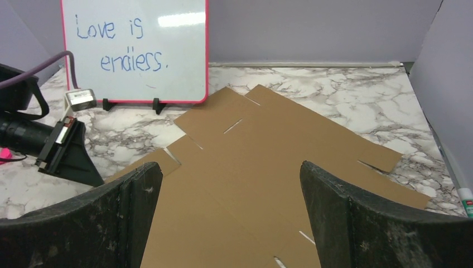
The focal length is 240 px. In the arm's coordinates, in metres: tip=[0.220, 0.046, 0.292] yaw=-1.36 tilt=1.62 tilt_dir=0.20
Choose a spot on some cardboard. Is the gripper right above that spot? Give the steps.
Cardboard: pixel (230, 220)
Going straight down, the gripper lands: below the image
Gap right in the image ≈ -0.043 m
Gap up in the image ≈ 0.088 m
Image right, in the arm's axes = (cos(yaw), sin(yaw)) = (cos(-1.36), sin(-1.36)) = (0.209, -0.978)
Image up, in the arm's axes = (-sin(yaw), cos(yaw)) = (0.978, 0.209)
Move = gap right · image right + gap up · image up = -0.043 · (0.209, -0.978) + 0.088 · (0.978, 0.209) = (0.077, 0.060) m
New position = tip + move = (0.220, 0.046) + (0.077, 0.060) = (0.297, 0.106) m
Distance to move = √(0.077² + 0.060²) = 0.098 m
Lined up (within 0.02 m)? 0.098 ≥ 0.02, so no
